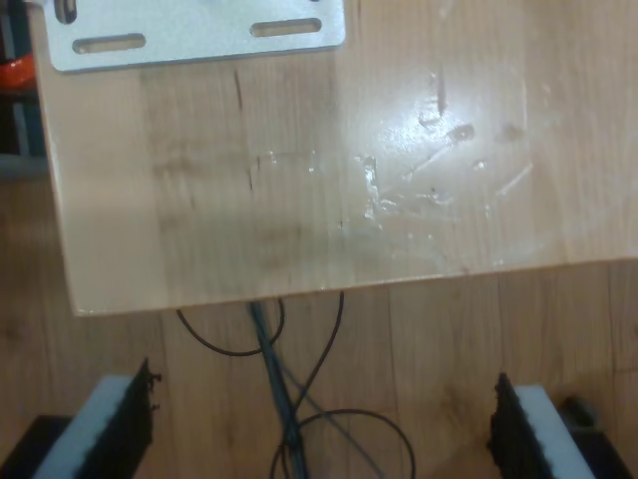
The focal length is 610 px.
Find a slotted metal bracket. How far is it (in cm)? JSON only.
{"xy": [195, 36], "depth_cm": 26.5}
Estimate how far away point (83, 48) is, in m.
0.26
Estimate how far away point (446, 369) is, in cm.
100.2
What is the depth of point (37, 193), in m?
0.93
